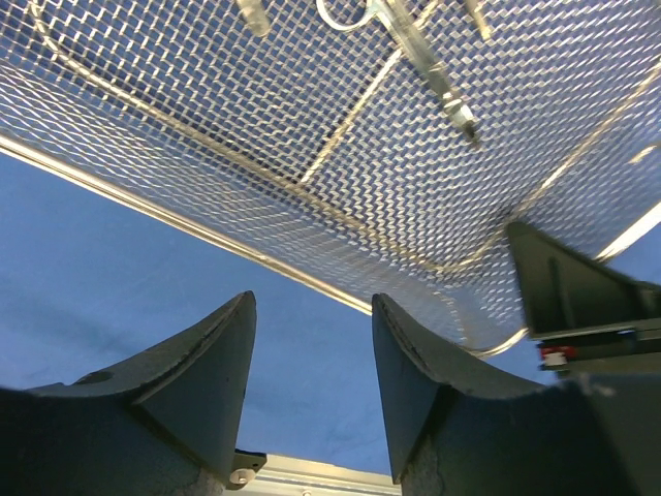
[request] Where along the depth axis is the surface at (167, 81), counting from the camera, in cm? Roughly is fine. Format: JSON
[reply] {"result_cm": 21}
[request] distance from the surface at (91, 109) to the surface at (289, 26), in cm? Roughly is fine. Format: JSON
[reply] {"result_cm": 11}
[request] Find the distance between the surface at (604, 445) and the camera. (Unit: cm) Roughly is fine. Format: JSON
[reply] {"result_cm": 3}
